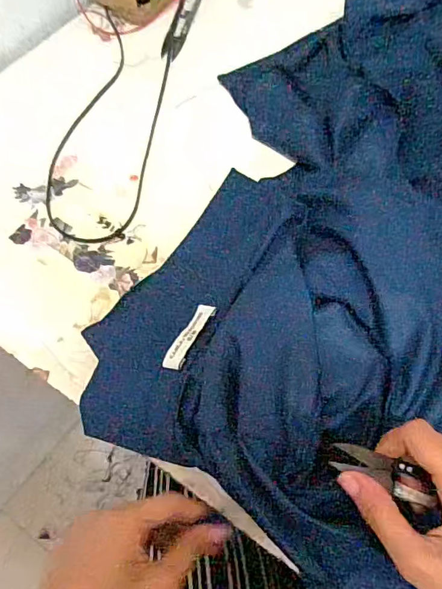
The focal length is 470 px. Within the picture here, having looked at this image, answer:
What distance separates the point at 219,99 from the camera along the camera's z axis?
0.550 meters

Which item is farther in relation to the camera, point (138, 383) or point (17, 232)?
point (17, 232)

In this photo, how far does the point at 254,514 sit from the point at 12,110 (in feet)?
1.616

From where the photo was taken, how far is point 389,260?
0.375 metres

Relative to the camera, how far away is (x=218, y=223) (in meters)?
0.453

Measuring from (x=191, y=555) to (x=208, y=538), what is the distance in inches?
0.60

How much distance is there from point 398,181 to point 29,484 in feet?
3.347

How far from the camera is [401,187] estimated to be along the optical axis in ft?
1.417

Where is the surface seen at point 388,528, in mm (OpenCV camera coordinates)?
(93, 131, 241)

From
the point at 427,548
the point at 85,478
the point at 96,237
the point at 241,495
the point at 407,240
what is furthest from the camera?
the point at 85,478

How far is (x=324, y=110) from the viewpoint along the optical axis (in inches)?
19.96

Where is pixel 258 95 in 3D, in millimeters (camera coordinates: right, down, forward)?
(44, -211, 540)

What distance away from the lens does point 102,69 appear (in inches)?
22.86

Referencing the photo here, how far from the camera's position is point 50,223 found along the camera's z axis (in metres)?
0.493

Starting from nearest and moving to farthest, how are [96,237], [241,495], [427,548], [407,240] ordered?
1. [427,548]
2. [241,495]
3. [407,240]
4. [96,237]

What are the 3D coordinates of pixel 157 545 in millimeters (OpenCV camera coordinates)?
(-38, 152, 273)

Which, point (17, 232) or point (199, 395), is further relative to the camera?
point (17, 232)

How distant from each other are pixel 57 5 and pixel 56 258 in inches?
12.30

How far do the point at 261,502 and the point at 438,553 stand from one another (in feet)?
0.406

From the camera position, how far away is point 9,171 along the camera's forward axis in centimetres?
52.4

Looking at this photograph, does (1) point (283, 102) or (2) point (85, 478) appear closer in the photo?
(1) point (283, 102)

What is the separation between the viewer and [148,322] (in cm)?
38.7

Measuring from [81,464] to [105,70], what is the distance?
85.6 cm
